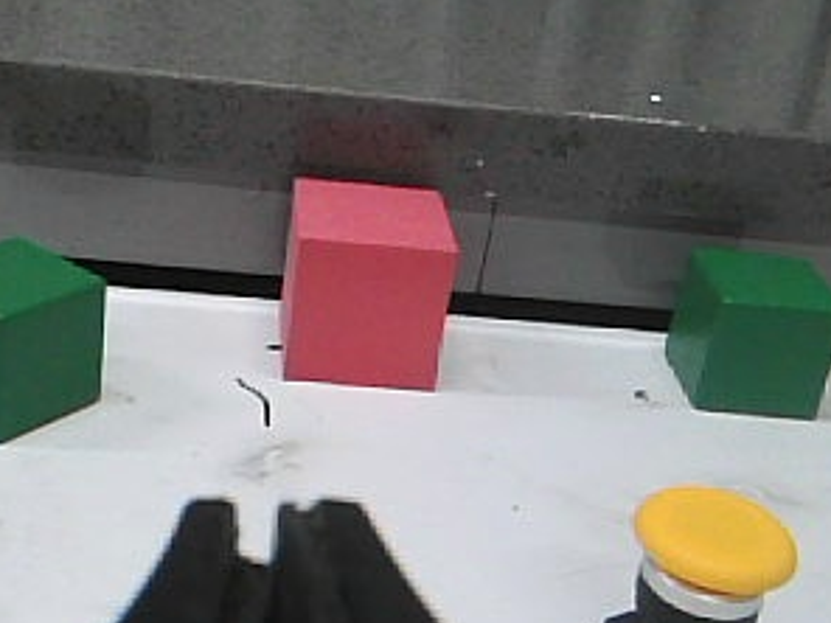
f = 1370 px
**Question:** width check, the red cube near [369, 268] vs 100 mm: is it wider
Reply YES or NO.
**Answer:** NO

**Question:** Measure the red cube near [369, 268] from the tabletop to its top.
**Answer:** roughly 61 mm

